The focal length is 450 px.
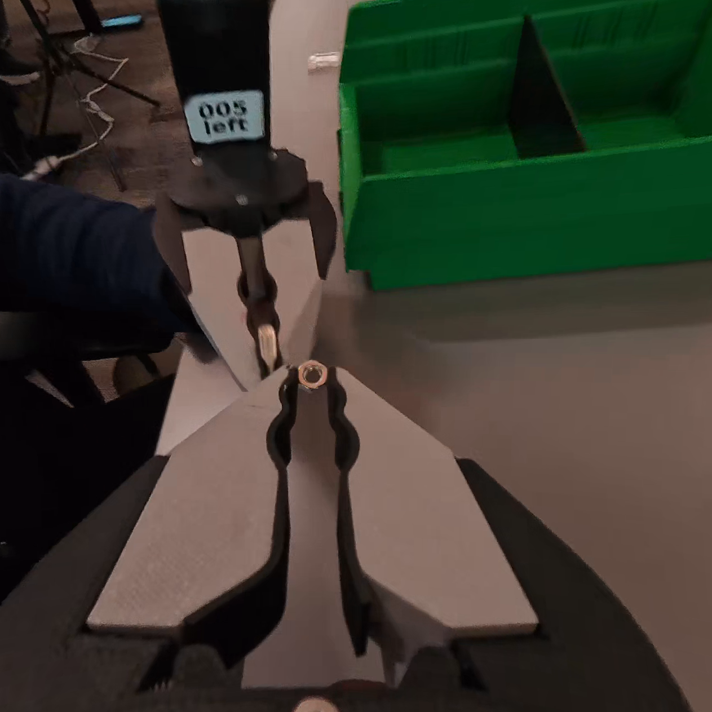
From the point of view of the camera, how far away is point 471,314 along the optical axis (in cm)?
34.3

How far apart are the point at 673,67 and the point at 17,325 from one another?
0.646 meters

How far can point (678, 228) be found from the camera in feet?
1.062

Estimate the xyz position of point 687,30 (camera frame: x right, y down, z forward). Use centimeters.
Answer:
(25.4, -24.6, 42.2)

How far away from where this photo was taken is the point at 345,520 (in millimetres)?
78

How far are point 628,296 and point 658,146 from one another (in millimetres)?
106

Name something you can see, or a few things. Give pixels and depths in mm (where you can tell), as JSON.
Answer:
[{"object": "small silver nut", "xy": [313, 375], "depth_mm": 146}, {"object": "green divided bin", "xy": [593, 131]}, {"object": "bolt", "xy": [268, 343], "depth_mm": 180}]

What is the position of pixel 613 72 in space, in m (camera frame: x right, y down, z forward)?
(0.211, -0.229, 0.442)

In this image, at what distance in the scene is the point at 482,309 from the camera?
0.345 meters

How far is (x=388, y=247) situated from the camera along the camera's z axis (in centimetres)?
31.8

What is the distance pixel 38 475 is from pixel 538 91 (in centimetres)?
48.6

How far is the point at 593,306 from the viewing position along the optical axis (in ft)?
1.114

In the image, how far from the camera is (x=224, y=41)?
0.211 m

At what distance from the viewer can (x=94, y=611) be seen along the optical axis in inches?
2.25
